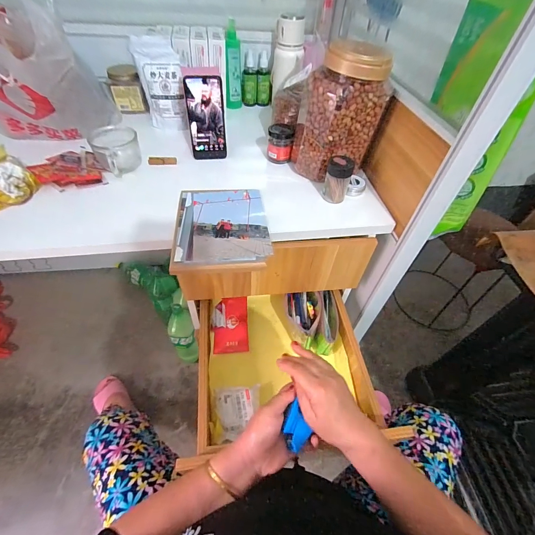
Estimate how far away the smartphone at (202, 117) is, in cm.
63.3
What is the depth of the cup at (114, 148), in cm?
60.3
